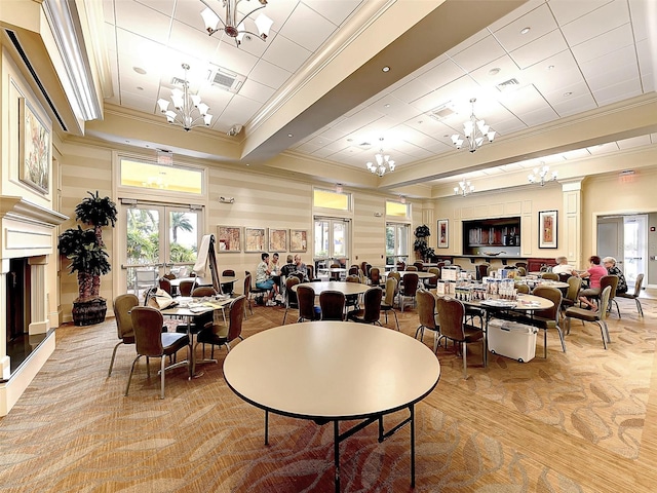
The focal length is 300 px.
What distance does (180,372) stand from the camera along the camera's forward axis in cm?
393

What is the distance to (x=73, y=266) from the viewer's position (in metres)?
5.71

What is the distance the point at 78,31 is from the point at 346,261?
9.00 m

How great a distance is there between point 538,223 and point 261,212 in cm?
960

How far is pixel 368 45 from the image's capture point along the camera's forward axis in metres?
3.70

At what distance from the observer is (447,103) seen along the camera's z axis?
5.69 meters

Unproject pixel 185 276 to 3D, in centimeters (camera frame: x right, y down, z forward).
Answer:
(-337, 71, 712)

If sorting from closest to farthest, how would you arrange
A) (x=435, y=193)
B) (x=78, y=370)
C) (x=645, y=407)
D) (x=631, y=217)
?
(x=645, y=407) → (x=78, y=370) → (x=631, y=217) → (x=435, y=193)

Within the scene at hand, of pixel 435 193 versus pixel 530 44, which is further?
pixel 435 193

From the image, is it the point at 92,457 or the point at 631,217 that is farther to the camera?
the point at 631,217

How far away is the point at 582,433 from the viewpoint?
8.57ft

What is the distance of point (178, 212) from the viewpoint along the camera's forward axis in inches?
302

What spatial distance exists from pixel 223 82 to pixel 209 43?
0.97m

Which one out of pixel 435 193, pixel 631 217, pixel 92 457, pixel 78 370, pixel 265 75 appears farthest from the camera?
pixel 435 193

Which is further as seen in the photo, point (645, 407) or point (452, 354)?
point (452, 354)

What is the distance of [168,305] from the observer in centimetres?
379

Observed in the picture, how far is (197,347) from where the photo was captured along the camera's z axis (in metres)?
4.88

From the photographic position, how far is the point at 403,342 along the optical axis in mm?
2191

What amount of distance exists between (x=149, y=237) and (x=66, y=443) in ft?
18.1

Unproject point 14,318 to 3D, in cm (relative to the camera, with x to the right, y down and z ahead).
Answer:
(-443, 102, 428)

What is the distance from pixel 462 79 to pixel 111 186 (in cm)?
732

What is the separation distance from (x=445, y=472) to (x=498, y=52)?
503 centimetres

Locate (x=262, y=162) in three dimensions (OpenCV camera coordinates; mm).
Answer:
(-1762, -2226, 8062)
